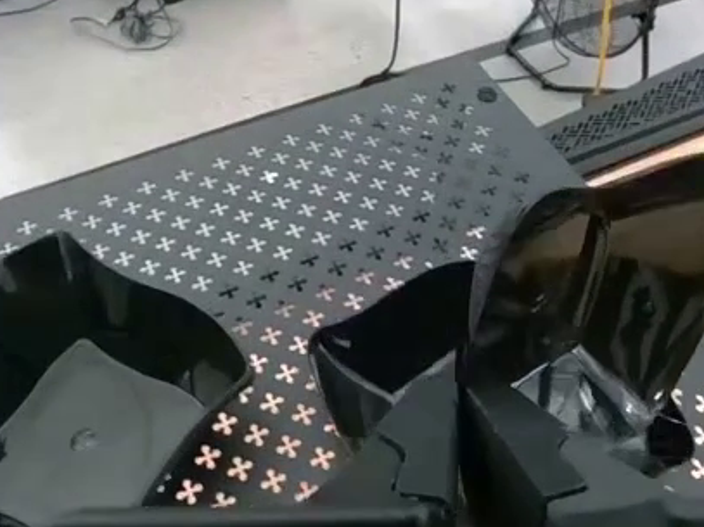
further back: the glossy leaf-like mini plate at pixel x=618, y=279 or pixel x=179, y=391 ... pixel x=179, y=391
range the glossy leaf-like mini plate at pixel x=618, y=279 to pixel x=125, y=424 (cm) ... 15
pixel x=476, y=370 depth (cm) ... 10
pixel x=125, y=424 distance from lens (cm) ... 18
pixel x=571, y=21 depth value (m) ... 1.69
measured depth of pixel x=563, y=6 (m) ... 1.67
